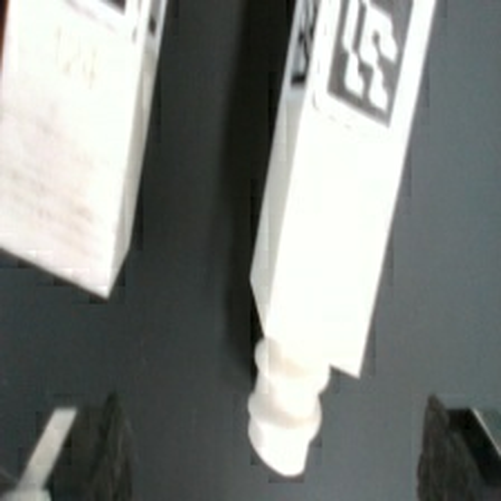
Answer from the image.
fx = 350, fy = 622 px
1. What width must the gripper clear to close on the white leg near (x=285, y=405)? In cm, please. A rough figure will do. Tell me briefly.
Edge to edge, the white leg near (x=285, y=405) spans 2 cm.
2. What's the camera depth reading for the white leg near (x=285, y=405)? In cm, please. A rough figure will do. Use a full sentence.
The distance from the camera to the white leg near (x=285, y=405) comes out to 11 cm.
